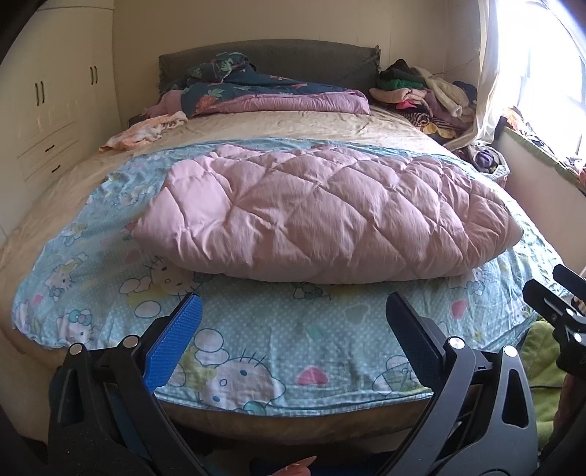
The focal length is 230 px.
**In terms of distance to the camera, which is greater: the light blue cartoon-print sheet seen at (278, 348) or the small peach cloth seen at (143, 132)?
A. the small peach cloth
B. the light blue cartoon-print sheet**
A

**Compute the norm of the vector from the surface at (474, 228) to the pink quilted padded garment seen at (322, 216).
A. 0.131 metres
B. 0.803 metres
C. 0.240 metres
D. 0.439 metres**
C

**please estimate depth for the surface at (160, 161)
A. 1.883 metres
B. 1.066 metres
C. 0.604 metres**
C

**Can you tell me which is farther away, the surface at (205, 70) or the pink quilted padded garment seen at (322, 216)?
A. the pink quilted padded garment seen at (322, 216)
B. the surface at (205, 70)**
B

**Compared with the surface at (395, 110), is the surface at (474, 228) farther from the camera?
A. Yes
B. No**
B

**How much farther from the viewer is the surface at (388, 80) than the surface at (344, 176)?
A. 0.848 metres
B. 1.282 metres**
B

